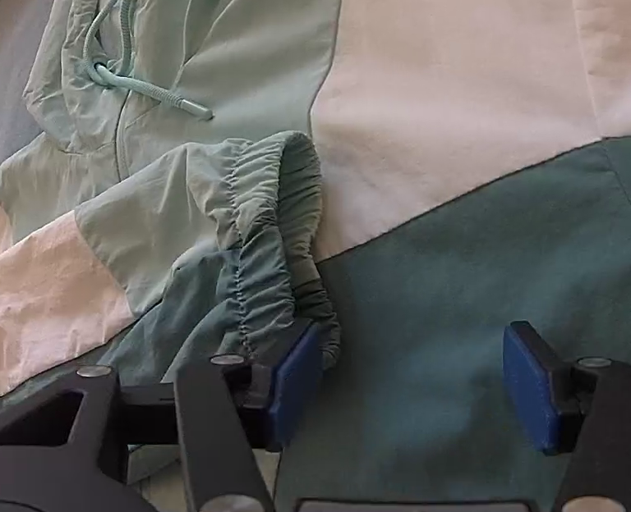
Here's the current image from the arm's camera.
Judging by eye, the cuff at pixel (273, 226) is 0.21m from the camera.
Judging by eye, pixel (221, 78) is 0.29m from the camera.
Judging by eye, pixel (112, 394) is 0.09m from the camera.
Judging by eye, pixel (374, 303) is 0.21m from the camera.
Judging by eye, pixel (612, 70) is 0.16m from the camera.
Judging by eye, pixel (370, 40) is 0.24m from the camera.
The depth at pixel (261, 102) is 0.27m.
